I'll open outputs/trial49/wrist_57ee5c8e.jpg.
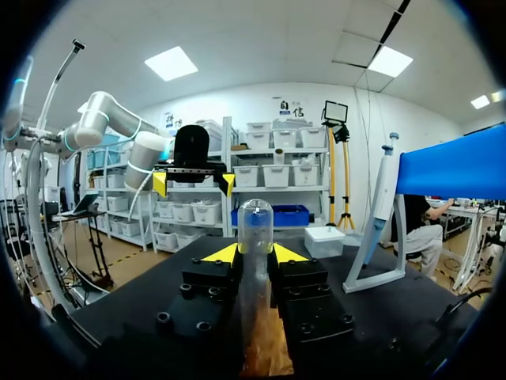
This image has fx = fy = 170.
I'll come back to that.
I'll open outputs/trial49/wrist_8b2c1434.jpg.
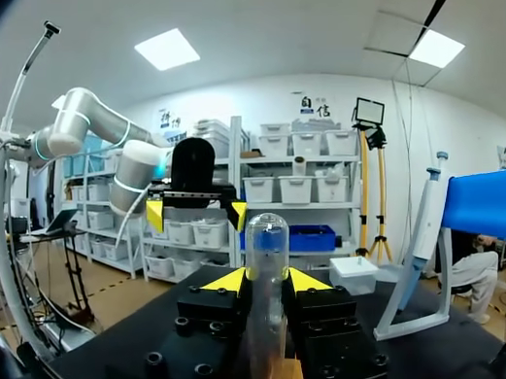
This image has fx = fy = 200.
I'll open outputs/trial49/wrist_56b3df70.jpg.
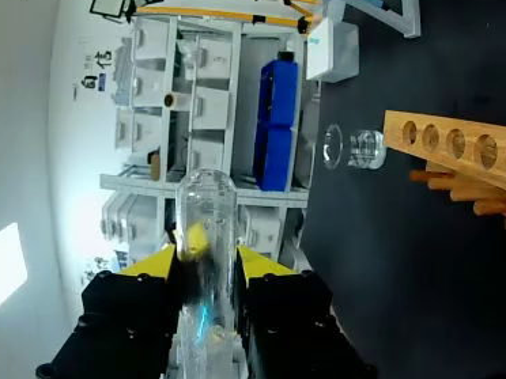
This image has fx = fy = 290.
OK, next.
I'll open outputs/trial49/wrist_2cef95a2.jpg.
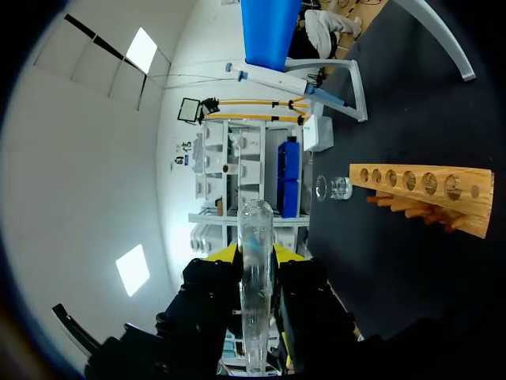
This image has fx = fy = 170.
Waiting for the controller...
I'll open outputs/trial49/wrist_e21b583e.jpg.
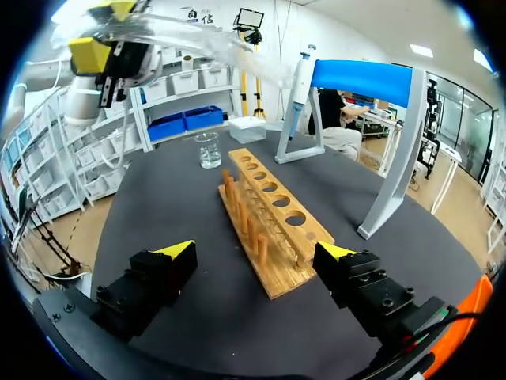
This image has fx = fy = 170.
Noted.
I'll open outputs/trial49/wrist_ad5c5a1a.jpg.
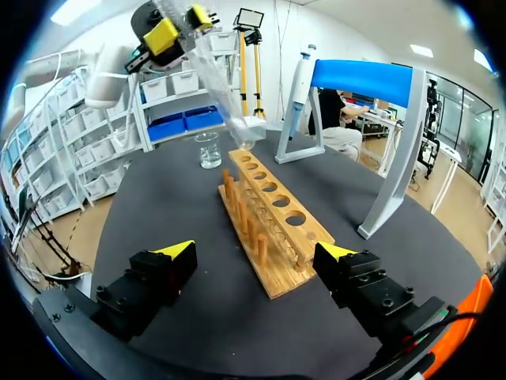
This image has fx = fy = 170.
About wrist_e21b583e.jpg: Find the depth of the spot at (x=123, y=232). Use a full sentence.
The spot at (x=123, y=232) lies at roughly 0.8 feet from the camera.

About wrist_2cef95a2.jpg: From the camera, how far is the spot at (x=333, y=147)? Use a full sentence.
The range from the camera to the spot at (x=333, y=147) is 1.6 feet.

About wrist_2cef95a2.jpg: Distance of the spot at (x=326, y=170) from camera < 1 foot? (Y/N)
N.

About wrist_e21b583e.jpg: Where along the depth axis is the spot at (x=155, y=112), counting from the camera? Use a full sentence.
Seen from the camera, the spot at (x=155, y=112) lies at a depth of 5.9 feet.

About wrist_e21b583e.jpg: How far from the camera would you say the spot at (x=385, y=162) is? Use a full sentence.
From where the picture was taken, the spot at (x=385, y=162) is about 4.5 feet away.

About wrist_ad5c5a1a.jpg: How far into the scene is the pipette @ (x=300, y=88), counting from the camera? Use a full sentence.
In camera coordinates, the pipette @ (x=300, y=88) has a depth of 1.0 feet.

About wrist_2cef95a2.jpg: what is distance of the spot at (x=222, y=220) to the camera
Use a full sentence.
The spot at (x=222, y=220) lies at roughly 6.2 feet from the camera.

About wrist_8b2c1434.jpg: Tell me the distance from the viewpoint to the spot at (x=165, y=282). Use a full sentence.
Measured from the camera, the spot at (x=165, y=282) is 7.0 feet away.

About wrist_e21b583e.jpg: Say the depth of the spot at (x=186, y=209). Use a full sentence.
Relative to the camera, the spot at (x=186, y=209) sits at a depth of 1.0 feet.

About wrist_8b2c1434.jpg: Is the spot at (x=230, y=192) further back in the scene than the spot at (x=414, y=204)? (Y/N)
N.

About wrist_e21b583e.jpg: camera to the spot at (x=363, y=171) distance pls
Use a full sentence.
The distance from the camera to the spot at (x=363, y=171) is 1.3 feet.

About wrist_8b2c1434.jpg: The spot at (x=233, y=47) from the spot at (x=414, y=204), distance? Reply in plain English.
Straight-line distance, the spot at (x=233, y=47) to the spot at (x=414, y=204): 9.3 feet.

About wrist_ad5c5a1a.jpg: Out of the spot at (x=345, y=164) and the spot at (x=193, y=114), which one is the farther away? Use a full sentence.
Given the spot at (x=345, y=164) and the spot at (x=193, y=114), the farther one from the lens is the spot at (x=193, y=114).

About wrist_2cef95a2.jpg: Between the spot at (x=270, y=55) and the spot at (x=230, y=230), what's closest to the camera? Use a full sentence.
Comparing how far the spot at (x=270, y=55) and the spot at (x=230, y=230) are from the camera, the nearer is the spot at (x=270, y=55).

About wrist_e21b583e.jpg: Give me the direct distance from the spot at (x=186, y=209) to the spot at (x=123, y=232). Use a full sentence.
The real-world distance between the spot at (x=186, y=209) and the spot at (x=123, y=232) is approximately 0.5 feet.

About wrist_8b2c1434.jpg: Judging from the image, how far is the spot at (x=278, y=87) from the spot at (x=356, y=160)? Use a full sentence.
The direct distance between the spot at (x=278, y=87) and the spot at (x=356, y=160) works out to 4.8 feet.

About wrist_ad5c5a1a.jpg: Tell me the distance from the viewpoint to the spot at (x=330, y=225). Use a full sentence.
In camera coordinates, the spot at (x=330, y=225) has a depth of 0.8 feet.

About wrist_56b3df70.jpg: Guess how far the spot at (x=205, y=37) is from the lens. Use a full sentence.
The spot at (x=205, y=37) lies at roughly 6.4 feet from the camera.

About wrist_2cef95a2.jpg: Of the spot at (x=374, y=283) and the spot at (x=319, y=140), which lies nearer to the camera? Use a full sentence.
The nearer to the camera, of the spot at (x=374, y=283) and the spot at (x=319, y=140), is the spot at (x=374, y=283).

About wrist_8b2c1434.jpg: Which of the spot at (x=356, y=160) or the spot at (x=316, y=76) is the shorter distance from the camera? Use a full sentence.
Of the spot at (x=356, y=160) and the spot at (x=316, y=76), nearest the camera position is the spot at (x=356, y=160).

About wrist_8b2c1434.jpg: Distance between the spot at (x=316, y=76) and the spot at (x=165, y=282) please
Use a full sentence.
The vector from the spot at (x=316, y=76) to the spot at (x=165, y=282) has a length of 10.5 feet.

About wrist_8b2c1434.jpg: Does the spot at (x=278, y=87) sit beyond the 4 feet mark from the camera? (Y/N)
Y.

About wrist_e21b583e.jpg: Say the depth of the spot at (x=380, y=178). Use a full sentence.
The picture puts the spot at (x=380, y=178) at a depth of 1.2 feet.

